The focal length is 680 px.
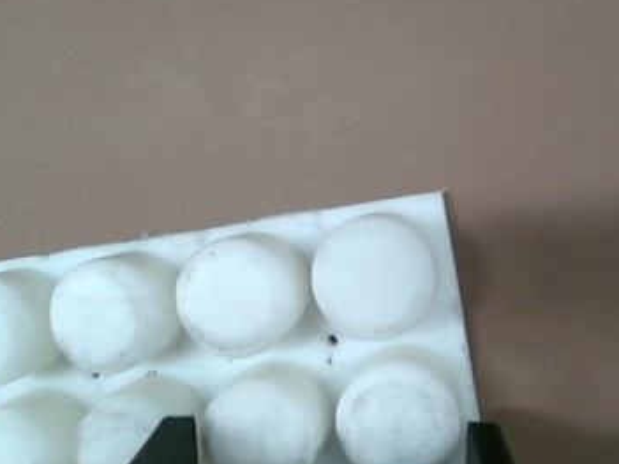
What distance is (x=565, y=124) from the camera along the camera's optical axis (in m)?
0.154

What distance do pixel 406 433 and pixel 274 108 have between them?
0.084 meters

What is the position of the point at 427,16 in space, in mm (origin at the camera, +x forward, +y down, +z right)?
(160, -52, 28)

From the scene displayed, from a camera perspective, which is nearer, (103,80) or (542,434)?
(542,434)

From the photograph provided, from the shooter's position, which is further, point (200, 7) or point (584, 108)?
point (200, 7)

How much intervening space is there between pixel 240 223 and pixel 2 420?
0.242 ft

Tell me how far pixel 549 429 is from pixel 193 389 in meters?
0.088

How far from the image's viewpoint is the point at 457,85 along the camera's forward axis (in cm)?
16.0

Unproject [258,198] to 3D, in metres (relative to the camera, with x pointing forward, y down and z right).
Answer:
(0.175, -0.009, -0.013)

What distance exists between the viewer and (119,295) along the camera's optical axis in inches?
6.49

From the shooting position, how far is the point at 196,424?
6.38 inches

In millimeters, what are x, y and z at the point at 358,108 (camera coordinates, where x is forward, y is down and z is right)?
(166, -30, 12)

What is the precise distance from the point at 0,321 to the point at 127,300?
33mm

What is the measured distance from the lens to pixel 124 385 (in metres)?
0.176

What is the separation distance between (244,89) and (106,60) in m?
0.039

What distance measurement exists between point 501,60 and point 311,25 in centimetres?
4.8

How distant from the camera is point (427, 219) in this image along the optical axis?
0.530ft

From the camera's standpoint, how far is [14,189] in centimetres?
19.2

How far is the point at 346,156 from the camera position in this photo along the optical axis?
168 mm

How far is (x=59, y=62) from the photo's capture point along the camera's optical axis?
0.186 meters
